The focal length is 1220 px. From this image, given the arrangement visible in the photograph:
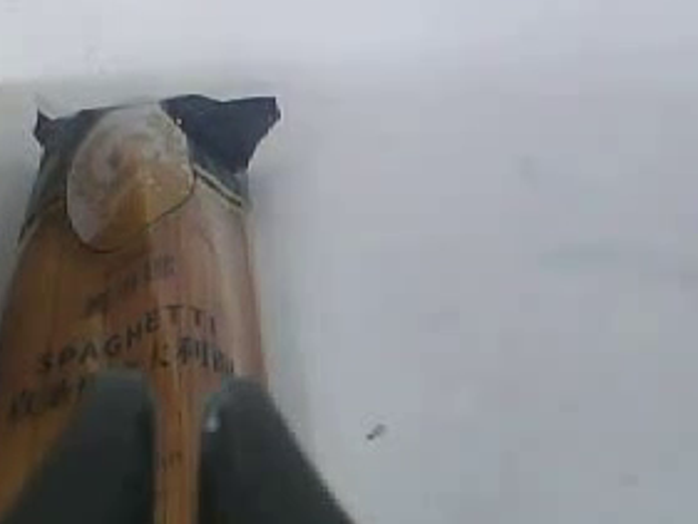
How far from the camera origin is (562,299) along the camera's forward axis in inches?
15.90

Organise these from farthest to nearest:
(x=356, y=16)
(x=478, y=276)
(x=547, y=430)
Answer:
(x=356, y=16), (x=478, y=276), (x=547, y=430)

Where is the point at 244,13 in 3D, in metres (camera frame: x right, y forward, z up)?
(-0.048, 0.568, 0.117)

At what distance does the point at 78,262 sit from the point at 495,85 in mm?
205

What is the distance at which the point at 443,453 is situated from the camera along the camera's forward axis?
353 millimetres

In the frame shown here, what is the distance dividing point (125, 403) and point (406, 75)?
42.1 cm

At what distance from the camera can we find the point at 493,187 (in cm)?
45.2

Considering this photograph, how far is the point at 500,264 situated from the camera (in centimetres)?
41.8

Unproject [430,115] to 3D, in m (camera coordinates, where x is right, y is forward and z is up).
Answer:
(0.032, 0.492, 0.058)

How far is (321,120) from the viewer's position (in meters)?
0.491

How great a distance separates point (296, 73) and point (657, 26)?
0.509 ft

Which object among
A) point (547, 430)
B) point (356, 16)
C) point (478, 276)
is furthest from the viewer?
point (356, 16)

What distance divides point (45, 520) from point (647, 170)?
0.394m

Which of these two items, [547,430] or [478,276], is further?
[478,276]

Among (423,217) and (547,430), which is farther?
(423,217)

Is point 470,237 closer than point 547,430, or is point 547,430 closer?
point 547,430

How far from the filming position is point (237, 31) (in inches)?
21.84

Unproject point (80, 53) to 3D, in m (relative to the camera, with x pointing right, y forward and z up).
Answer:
(-0.121, 0.543, 0.095)

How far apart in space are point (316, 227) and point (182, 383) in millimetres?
119

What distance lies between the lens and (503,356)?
383mm

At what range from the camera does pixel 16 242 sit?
0.432 m

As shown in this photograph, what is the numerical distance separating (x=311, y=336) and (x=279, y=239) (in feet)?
0.168

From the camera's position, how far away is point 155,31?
0.558 m
